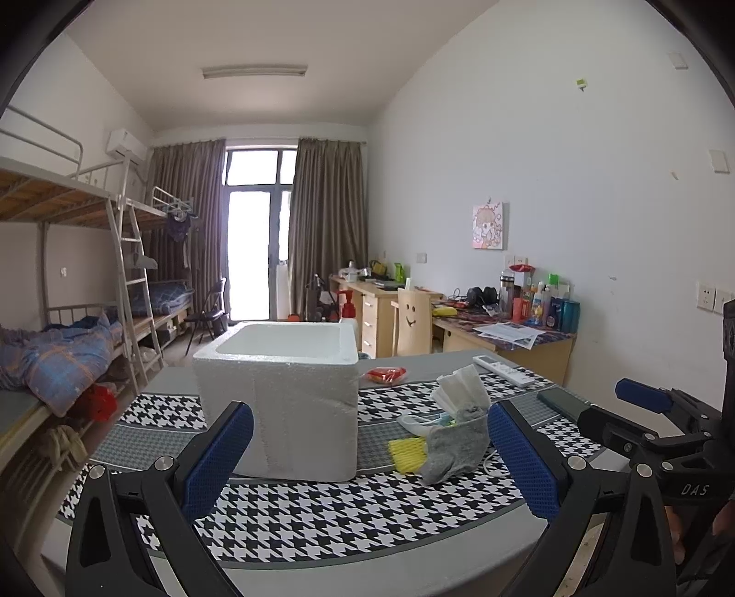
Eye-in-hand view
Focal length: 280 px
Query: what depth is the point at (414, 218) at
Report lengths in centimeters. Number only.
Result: 265.3
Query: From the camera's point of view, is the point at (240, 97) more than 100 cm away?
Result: yes
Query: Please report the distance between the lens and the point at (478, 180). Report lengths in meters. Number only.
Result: 1.693
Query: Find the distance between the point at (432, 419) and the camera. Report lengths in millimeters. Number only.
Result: 459
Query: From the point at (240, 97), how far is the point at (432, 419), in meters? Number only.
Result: 4.066
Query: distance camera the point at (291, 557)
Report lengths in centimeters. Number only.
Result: 19.0
